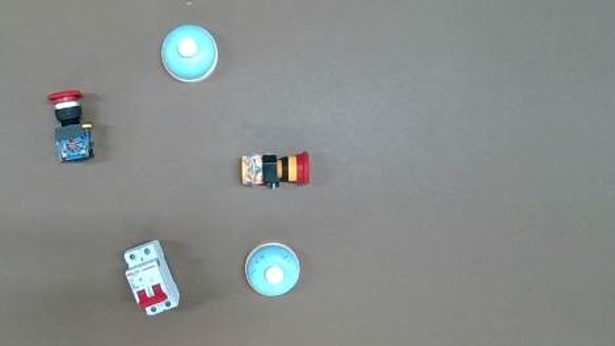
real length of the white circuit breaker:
3 inches
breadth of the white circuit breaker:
2 inches
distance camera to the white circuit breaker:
21 inches
